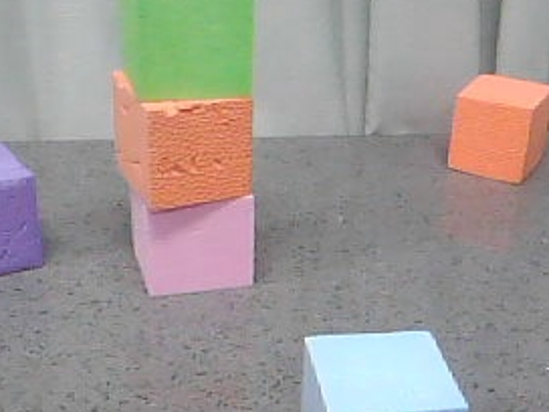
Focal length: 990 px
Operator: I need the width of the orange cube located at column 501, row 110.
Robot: I'd estimate 8 centimeters.
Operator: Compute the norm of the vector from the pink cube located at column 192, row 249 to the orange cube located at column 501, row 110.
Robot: My estimate is 28 centimeters.
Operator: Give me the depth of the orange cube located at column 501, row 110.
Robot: 72 centimeters from the camera.
